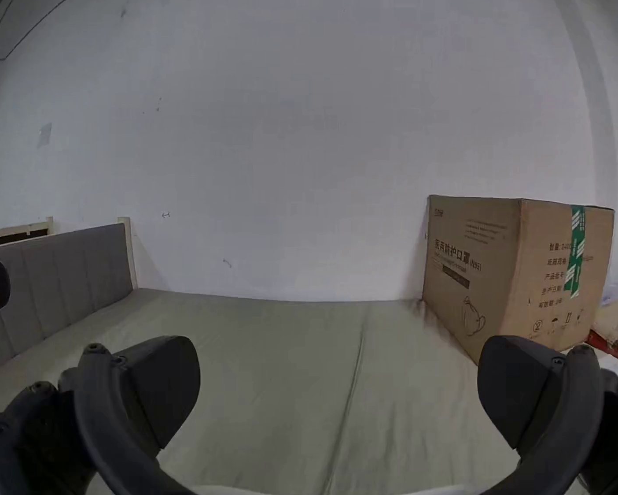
So how far away from us is pixel (233, 376) in this picture, in cm?
61.4

What's the distance to pixel (204, 111) from the camera position, in cm?
100.5

camera to pixel (129, 166) distance pls
I need it in cm.
108.1

how far away is pixel (429, 315) from the camera in this shot
I need it in cm.
93.0

Compute the depth of pixel (498, 98) in camera coordinates. I need it in cm.
85.8

How far apart are pixel (467, 315) and pixel (147, 127) in real space, point to point, in cm?
163.0

Depth to pixel (147, 127), please. I need it in cm.
103.4

